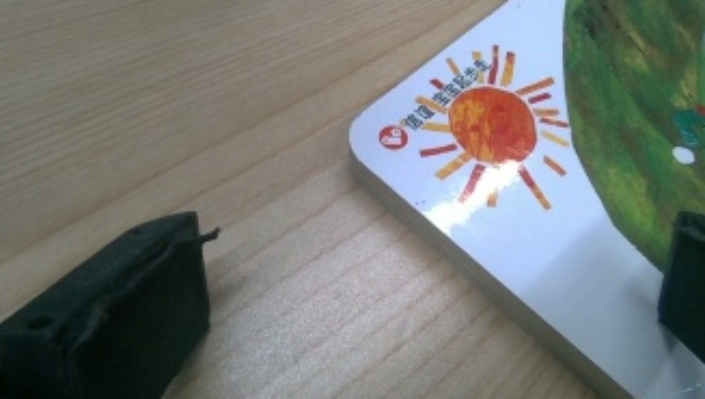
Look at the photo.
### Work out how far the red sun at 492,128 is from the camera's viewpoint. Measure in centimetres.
about 11 cm

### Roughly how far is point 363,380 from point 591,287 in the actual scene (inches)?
about 2 in

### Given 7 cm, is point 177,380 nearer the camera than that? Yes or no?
no

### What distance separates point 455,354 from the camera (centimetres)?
about 10 cm

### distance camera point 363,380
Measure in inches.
about 4 in

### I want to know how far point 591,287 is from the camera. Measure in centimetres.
about 10 cm

